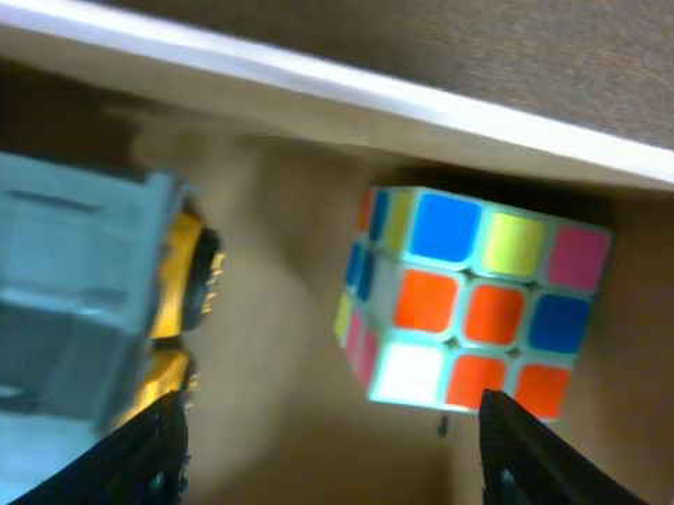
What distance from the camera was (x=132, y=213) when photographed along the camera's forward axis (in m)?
0.10

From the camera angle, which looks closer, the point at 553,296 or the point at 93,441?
the point at 93,441

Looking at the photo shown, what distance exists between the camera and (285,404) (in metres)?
0.17

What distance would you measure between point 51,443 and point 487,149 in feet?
0.33

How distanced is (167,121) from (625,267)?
14.5 cm

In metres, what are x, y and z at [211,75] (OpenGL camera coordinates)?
(-0.018, 0.026, -0.065)

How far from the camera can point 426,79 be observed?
6.53 inches

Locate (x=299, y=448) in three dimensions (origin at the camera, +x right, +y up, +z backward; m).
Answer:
(-0.015, -0.077, -0.179)

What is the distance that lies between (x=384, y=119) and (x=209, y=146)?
9.8cm

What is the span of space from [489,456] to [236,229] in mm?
109

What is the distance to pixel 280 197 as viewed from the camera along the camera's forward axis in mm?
162

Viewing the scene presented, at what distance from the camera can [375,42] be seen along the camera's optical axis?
161 millimetres

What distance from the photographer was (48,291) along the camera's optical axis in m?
0.09

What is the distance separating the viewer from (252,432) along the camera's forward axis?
175mm

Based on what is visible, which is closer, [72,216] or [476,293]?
[72,216]

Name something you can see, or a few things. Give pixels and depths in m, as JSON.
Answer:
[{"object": "cube", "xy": [472, 303], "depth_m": 0.118}, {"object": "toy truck", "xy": [30, 323], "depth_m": 0.092}]

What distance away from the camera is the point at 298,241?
0.17m

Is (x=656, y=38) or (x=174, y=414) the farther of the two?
(x=656, y=38)
